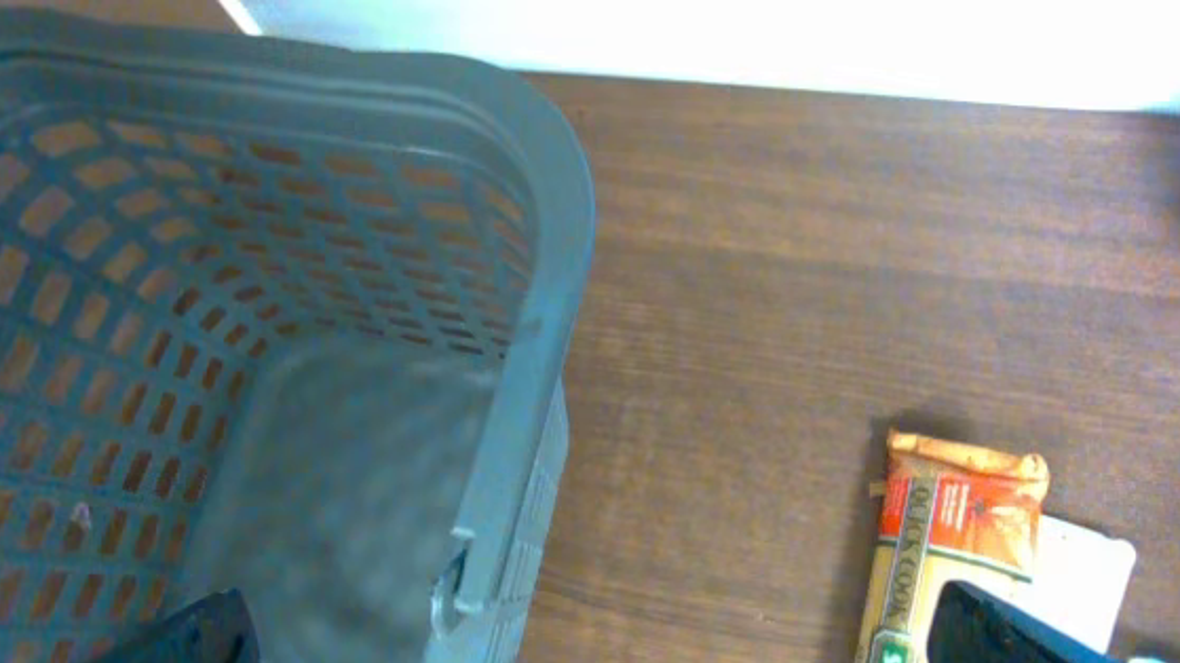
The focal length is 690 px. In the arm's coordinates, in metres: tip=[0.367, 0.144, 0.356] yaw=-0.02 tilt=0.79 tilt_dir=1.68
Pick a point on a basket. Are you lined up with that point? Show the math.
Basket: pixel (381, 245)
Going straight down, the gripper lands at: (665, 619)
Error right in the image ≈ -0.135 m
Error up in the image ≈ 0.177 m
Image right, in the arm's axes = (cos(yaw), sin(yaw)) = (cos(-0.02), sin(-0.02)) = (1.000, -0.020)
Image up, in the arm's axes = (-sin(yaw), cos(yaw)) = (0.020, 1.000)
Move = error right × image right + error up × image up = -0.135 × (1.000, -0.020) + 0.177 × (0.020, 1.000) = (-0.131, 0.180) m
Target = tip + move = (0.367, 0.144) + (-0.131, 0.180) = (0.236, 0.324) m
Distance to move = √((-0.131)² + 0.180²) = 0.223 m
Lined up (within 0.02 m)? 0.223 ≥ 0.02, so no
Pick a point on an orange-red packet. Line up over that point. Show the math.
Orange-red packet: pixel (959, 518)
Going straight down, the gripper lands at: (665, 619)
Error right in the image ≈ 0.173 m
Error up in the image ≈ 0.057 m
Image right, in the arm's axes = (cos(yaw), sin(yaw)) = (cos(-0.02), sin(-0.02)) = (1.000, -0.020)
Image up, in the arm's axes = (-sin(yaw), cos(yaw)) = (0.020, 1.000)
Move = error right × image right + error up × image up = 0.173 × (1.000, -0.020) + 0.057 × (0.020, 1.000) = (0.174, 0.054) m
Target = tip + move = (0.367, 0.144) + (0.174, 0.054) = (0.541, 0.198) m
Distance to move = √(0.174² + 0.054²) = 0.182 m
Lined up before moving (within 0.02 m)? 0.182 ≥ 0.02, so no
